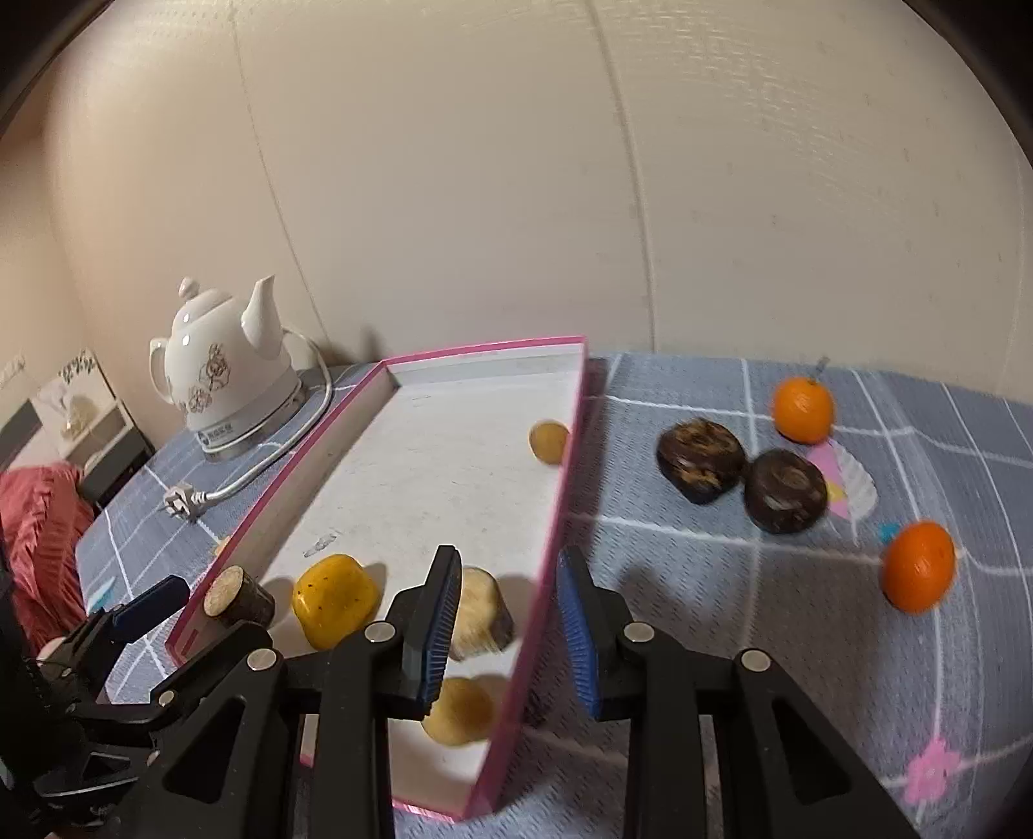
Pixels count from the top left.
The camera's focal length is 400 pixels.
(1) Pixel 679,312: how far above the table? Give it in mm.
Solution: 33
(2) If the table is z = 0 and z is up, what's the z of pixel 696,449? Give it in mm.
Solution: 24
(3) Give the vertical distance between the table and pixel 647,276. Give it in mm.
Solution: 63
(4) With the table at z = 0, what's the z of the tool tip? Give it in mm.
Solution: 43
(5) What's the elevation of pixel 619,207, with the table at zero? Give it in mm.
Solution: 119
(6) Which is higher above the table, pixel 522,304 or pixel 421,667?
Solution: pixel 421,667
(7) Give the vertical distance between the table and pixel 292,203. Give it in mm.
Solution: 214
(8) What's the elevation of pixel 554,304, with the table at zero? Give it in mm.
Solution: 41
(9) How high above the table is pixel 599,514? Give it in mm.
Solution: 0
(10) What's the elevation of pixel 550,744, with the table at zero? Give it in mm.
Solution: 0
